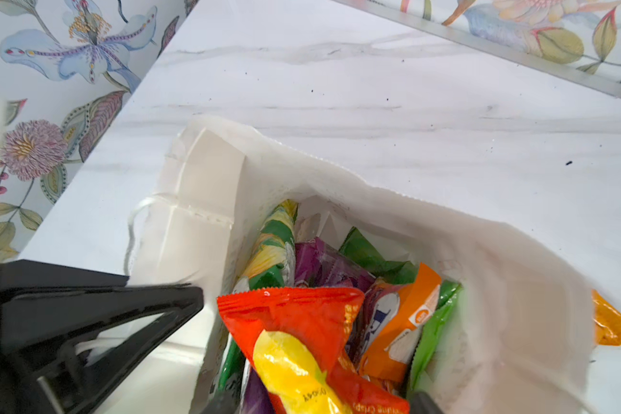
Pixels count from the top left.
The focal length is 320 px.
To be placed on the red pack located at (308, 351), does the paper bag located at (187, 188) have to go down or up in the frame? down
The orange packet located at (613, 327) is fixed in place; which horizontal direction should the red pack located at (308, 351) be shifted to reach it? right
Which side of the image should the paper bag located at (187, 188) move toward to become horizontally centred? right
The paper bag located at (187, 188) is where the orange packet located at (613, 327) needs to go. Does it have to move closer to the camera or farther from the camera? closer
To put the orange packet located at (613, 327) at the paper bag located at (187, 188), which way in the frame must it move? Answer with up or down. up
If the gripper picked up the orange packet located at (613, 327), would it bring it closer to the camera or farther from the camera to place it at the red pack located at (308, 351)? closer
